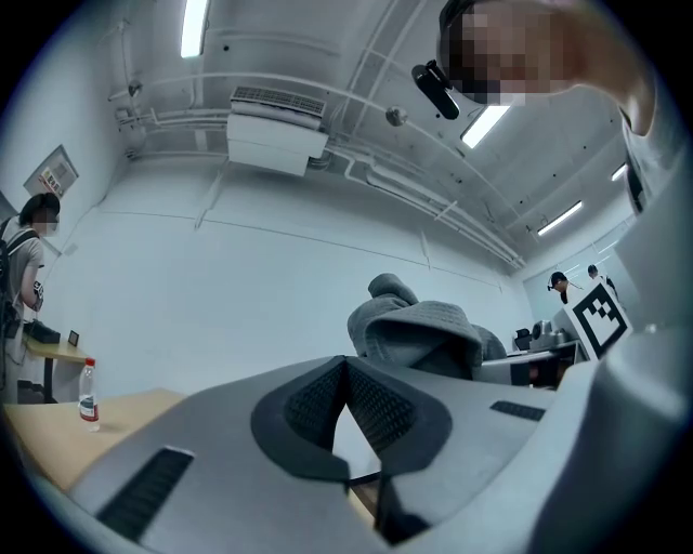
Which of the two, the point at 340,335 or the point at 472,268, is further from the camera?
The point at 472,268

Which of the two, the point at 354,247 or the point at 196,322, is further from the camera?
The point at 354,247

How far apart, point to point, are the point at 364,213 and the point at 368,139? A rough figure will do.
Approx. 1.2 meters

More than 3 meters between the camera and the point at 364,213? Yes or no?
No

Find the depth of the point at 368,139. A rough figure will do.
Approx. 1.9 meters

